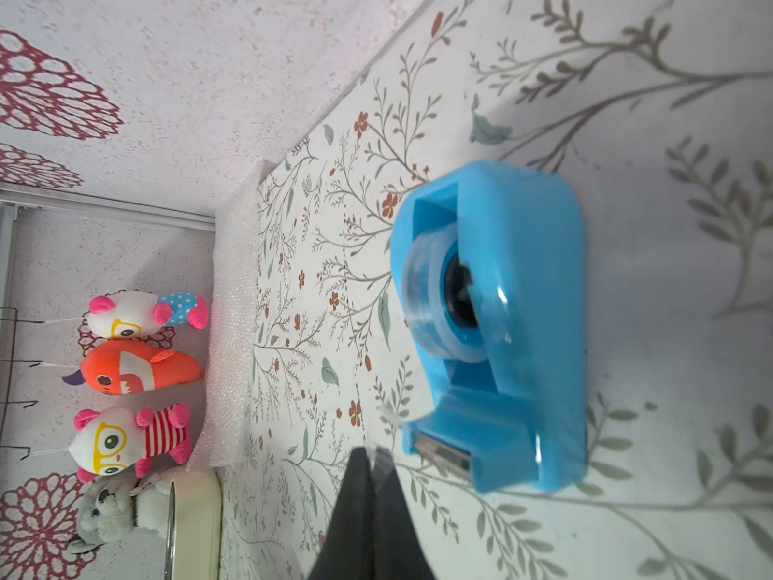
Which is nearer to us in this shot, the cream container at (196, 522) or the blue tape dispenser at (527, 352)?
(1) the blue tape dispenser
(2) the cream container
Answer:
1
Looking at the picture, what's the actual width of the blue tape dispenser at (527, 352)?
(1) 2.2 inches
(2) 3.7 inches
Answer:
1
